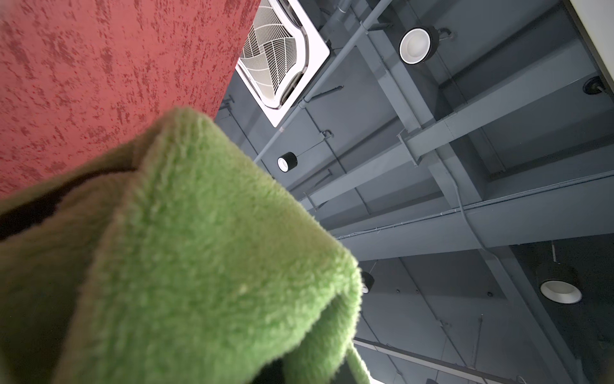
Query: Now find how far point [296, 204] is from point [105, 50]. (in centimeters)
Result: 40.3 cm
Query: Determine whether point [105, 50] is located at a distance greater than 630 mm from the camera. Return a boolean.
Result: False
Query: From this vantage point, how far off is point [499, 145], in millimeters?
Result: 1816 mm
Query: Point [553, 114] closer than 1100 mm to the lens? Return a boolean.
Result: False
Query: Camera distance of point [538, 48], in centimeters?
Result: 148.5 cm
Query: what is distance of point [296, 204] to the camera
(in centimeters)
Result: 7.4 cm
